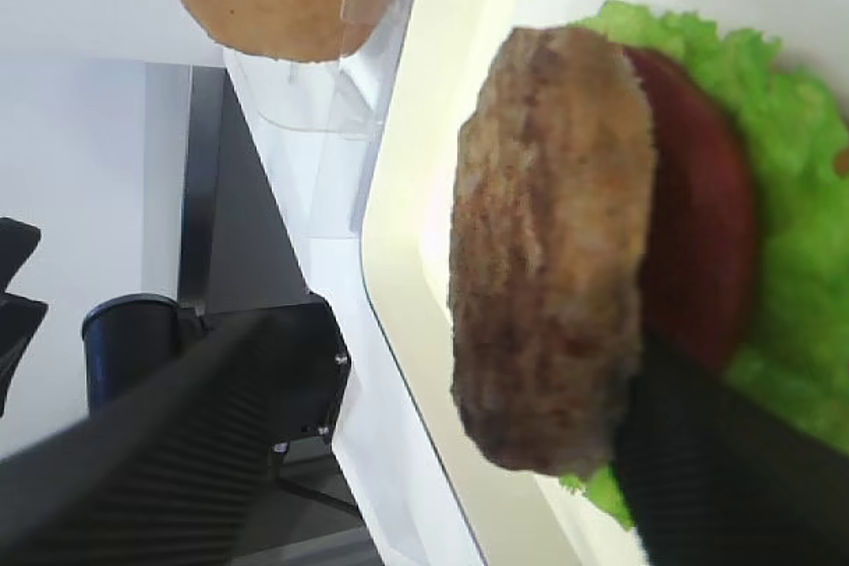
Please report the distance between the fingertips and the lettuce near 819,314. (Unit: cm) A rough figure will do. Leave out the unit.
6
